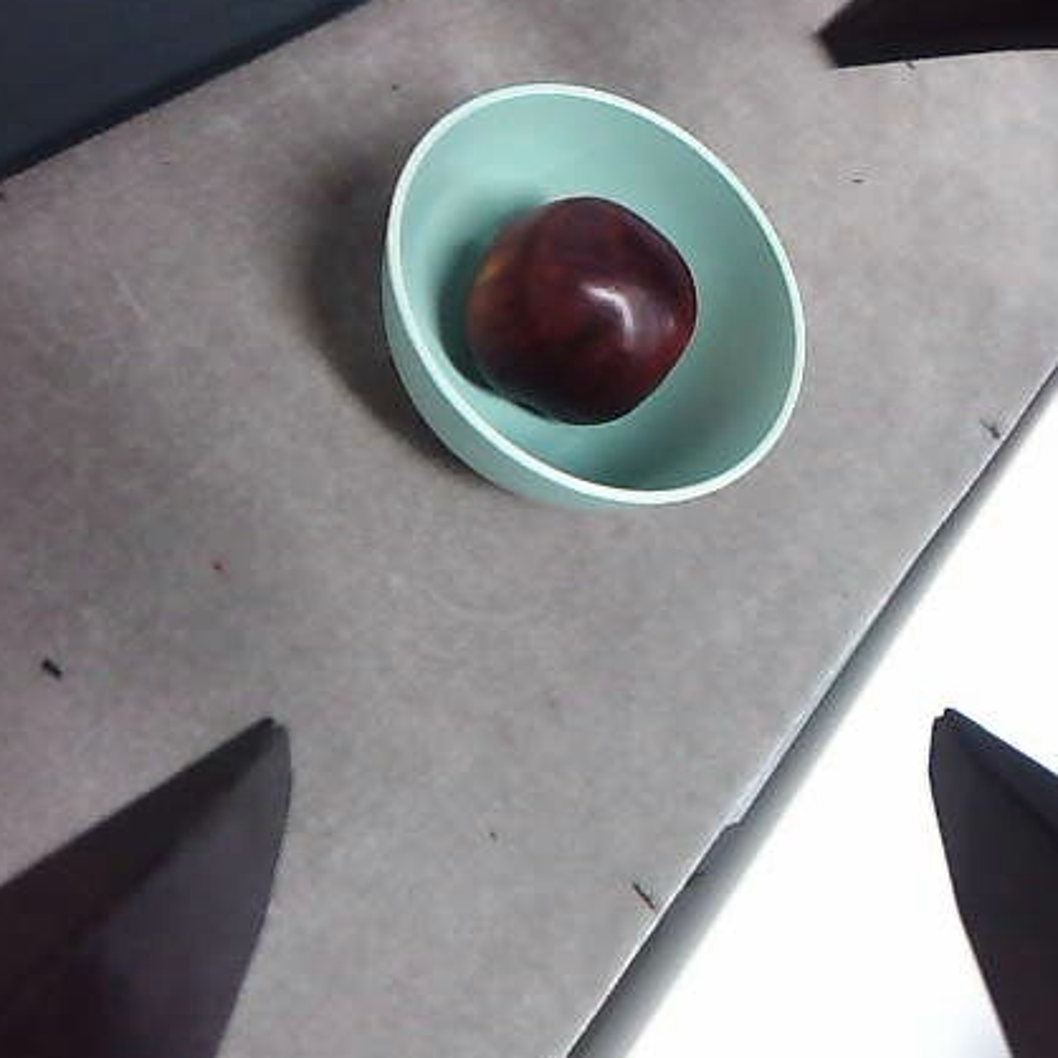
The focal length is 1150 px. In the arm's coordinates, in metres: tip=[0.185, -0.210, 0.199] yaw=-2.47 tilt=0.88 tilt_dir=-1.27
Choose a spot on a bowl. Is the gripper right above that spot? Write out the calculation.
Bowl: at (745, 279)
Where the gripper would land: (320, 897)
Gap right in the image: about 0.097 m
Gap up in the image: about 0.169 m
Image right, in the arm's axes = (cos(yaw), sin(yaw)) = (cos(-2.47), sin(-2.47)) = (-0.783, -0.622)
Image up, in the arm's axes = (-sin(yaw), cos(yaw)) = (0.622, -0.783)
Move = gap right * image right + gap up * image up = 0.097 * (-0.783, -0.622) + 0.169 * (0.622, -0.783) = (0.029, -0.193) m
New position = tip + move = (0.185, -0.210) + (0.029, -0.193) = (0.214, -0.403) m
Distance to move = sqrt(0.029^2 + (-0.193)^2) = 0.195 m
Lined up (within 0.02 m)? 0.195 >= 0.02, so no
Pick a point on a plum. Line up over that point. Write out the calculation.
Plum: at (583, 310)
Where the gripper would land: (320, 897)
Gap right in the image: about 0.042 m
Gap up in the image: about 0.138 m
Image right, in the arm's axes = (cos(yaw), sin(yaw)) = (cos(-2.47), sin(-2.47)) = (-0.783, -0.622)
Image up, in the arm's axes = (-sin(yaw), cos(yaw)) = (0.622, -0.783)
Move = gap right * image right + gap up * image up = 0.042 * (-0.783, -0.622) + 0.138 * (0.622, -0.783) = (0.053, -0.134) m
New position = tip + move = (0.185, -0.210) + (0.053, -0.134) = (0.238, -0.344) m
Distance to move = sqrt(0.053^2 + (-0.134)^2) = 0.144 m
Lined up before the move (within 0.02 m)? 0.144 >= 0.02, so no
